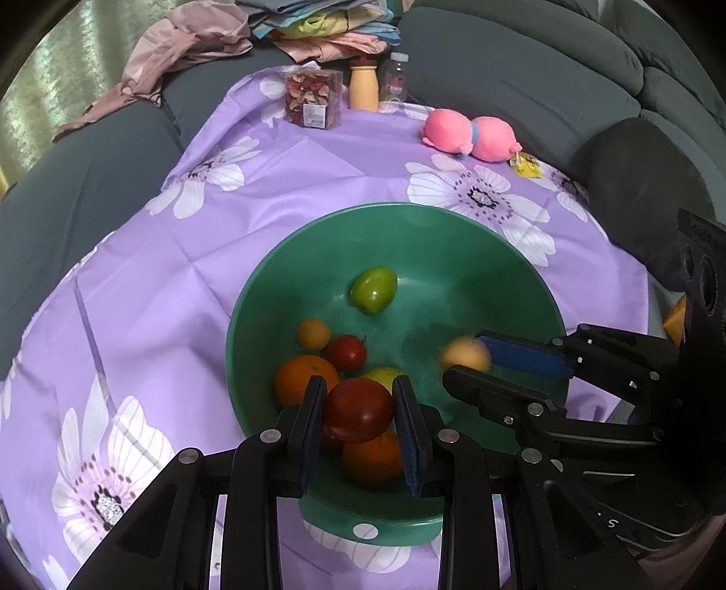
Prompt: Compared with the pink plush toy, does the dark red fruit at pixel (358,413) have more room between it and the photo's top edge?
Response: Yes.

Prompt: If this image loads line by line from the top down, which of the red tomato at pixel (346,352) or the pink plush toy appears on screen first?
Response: The pink plush toy.

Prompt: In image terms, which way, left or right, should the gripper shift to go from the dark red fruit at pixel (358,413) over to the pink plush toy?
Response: Right.

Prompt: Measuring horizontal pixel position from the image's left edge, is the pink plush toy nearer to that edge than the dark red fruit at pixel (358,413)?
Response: No.

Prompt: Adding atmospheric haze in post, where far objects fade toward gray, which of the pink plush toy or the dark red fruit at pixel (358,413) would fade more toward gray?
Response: The pink plush toy.

